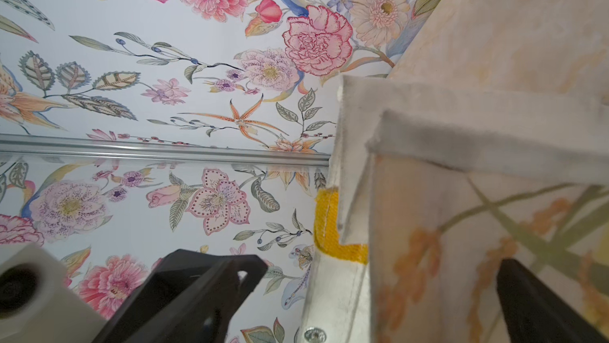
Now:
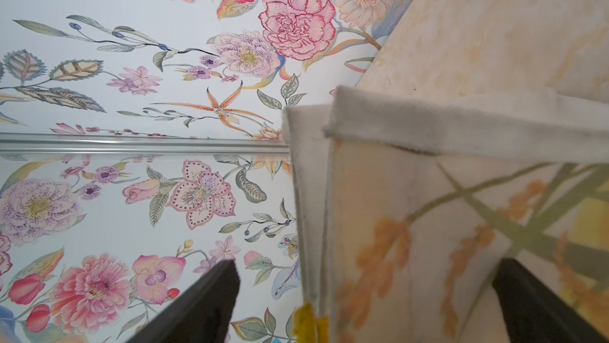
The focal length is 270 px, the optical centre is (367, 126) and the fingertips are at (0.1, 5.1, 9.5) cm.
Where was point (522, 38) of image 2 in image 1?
[527, 58]
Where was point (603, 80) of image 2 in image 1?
[603, 97]
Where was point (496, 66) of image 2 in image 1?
[503, 84]
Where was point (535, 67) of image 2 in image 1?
[540, 85]
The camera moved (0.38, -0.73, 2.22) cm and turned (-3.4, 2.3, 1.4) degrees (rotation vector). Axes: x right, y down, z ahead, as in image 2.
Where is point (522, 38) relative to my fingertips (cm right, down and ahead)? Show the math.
Match in image 1: (527, 58)
Lens distortion: small
Corrected for the turn = (527, 58) rotated by (3.4, -2.3, -1.4) degrees = (513, 39)
Disparity in x = 513 - 522 = -9 px, too small to triangulate
Depth ~ 26.6 cm
Right of the camera ~ 15.3 cm
Down from the camera ~ -8.0 cm
From the fingertips = (right, down, depth) - fingertips = (15.3, -8.0, 26.6) - (0.1, 5.1, 9.5) = (15.2, -13.1, 17.1) cm
Between the fingers? no
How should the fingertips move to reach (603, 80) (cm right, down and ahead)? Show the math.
Match in image 1: (603, 97)
Lens distortion: small
Corrected for the turn = (603, 97) rotated by (3.4, -2.3, -1.4) degrees = (585, 76)
Disparity in x = 585 - 603 = -18 px
Pixels from centre = 585 - 367 = 218 px
Depth = (focal length * move right - pixels from centre * move ahead) / disparity = (270 * 0.38 - 218 * 2.22) / (-18) = (102.6 - 483.96) / (-18) = -381.36 / (-18) = 21.2 cm
Right of the camera ~ 18.6 cm
Down from the camera ~ -3.3 cm
From the fingertips = (right, down, depth) - fingertips = (18.6, -3.3, 21.2) - (0.1, 5.1, 9.5) = (18.5, -8.4, 11.7) cm
Between the fingers? no
